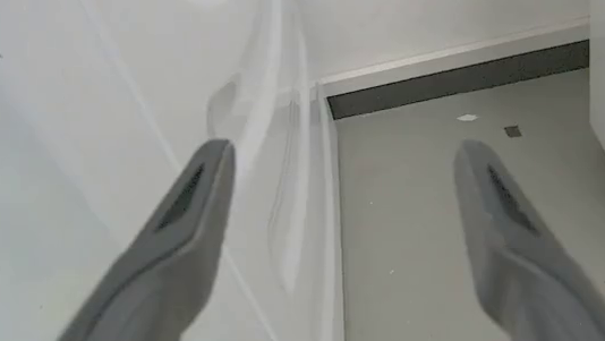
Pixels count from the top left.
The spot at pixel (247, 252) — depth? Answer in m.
~0.308 meters
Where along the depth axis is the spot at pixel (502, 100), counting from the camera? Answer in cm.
~72.0 centimeters
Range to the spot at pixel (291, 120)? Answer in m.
~0.494 meters
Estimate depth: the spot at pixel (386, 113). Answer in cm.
~77.4 centimeters
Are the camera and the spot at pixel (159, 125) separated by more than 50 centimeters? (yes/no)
no
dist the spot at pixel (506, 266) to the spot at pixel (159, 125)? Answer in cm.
~17.7 centimeters
